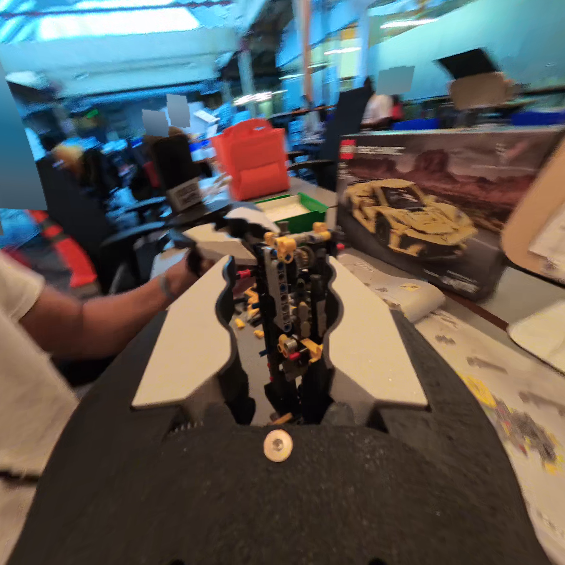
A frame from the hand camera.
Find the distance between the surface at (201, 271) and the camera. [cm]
25.2 cm

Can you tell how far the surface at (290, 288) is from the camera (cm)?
17.3 cm

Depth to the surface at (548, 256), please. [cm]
28.5 cm

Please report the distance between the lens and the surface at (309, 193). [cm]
111.1 cm

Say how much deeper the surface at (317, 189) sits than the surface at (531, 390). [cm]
86.9 cm

